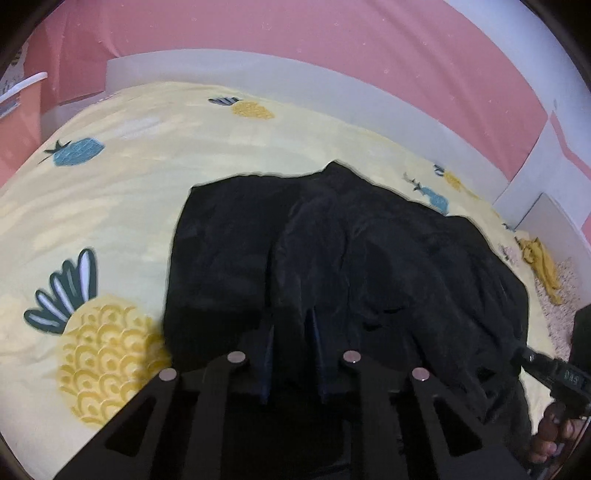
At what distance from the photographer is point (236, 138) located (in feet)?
1.246

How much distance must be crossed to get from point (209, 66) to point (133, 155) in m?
0.438

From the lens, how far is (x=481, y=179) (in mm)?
676

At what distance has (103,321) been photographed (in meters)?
0.127

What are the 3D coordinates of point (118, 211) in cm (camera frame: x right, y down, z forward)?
(-19.6, -4.8, 19.7)

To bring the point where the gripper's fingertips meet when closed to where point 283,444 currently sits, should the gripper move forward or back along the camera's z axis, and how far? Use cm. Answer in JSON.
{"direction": "back", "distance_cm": 4.6}

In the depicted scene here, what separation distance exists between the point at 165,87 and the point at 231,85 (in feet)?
0.646

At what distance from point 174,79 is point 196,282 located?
0.722 m

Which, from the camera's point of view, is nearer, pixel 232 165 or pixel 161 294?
pixel 161 294

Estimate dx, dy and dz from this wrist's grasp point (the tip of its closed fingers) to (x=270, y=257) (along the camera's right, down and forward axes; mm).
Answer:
(-12, -33, 1)

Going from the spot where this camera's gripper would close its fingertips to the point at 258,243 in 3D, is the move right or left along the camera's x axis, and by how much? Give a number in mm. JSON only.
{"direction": "left", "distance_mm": 21}

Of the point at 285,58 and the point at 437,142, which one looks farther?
the point at 437,142

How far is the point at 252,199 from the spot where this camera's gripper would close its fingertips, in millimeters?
86

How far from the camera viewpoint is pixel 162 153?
0.948ft

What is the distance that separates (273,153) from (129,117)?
335mm

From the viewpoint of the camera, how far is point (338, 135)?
0.530 metres

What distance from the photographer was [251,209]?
15.5 centimetres

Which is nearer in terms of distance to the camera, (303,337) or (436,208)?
(303,337)

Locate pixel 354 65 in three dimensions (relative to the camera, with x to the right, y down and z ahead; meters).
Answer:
(0.176, -0.535, 0.460)

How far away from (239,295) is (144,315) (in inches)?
3.77

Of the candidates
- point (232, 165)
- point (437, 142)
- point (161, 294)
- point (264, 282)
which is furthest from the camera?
point (437, 142)

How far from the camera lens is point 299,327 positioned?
10.4 centimetres

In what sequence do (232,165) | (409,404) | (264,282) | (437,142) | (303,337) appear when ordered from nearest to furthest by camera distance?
(409,404) → (303,337) → (264,282) → (232,165) → (437,142)

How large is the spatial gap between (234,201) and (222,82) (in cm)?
60.2

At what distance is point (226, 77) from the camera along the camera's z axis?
1.626ft

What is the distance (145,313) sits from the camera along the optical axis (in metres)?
0.147

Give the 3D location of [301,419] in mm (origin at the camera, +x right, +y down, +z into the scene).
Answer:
(5, 83, 92)
